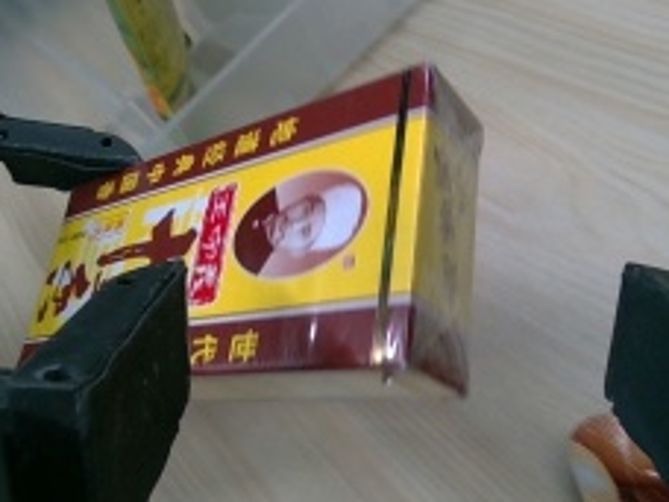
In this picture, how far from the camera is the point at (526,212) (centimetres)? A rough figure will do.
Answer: 22 cm
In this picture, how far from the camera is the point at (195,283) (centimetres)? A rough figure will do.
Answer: 14 cm
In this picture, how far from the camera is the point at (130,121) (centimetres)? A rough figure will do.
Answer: 36 cm
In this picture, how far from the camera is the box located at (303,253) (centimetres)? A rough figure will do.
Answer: 12 cm
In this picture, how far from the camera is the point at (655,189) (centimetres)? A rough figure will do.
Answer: 21 cm
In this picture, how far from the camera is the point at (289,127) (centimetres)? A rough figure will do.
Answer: 14 cm
